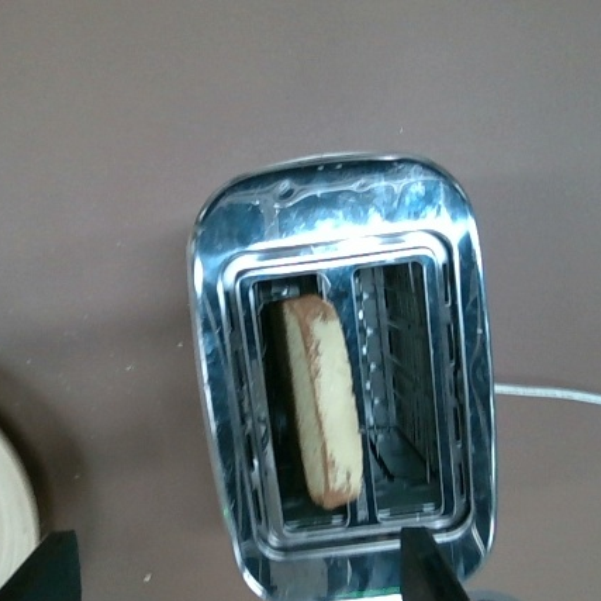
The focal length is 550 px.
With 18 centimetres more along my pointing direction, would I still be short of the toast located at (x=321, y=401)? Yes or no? no
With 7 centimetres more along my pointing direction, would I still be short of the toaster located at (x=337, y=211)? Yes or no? yes
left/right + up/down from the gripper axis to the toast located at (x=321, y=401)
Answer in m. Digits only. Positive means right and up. 0.033, 0.020
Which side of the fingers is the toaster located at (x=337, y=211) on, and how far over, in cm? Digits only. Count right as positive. 4.2
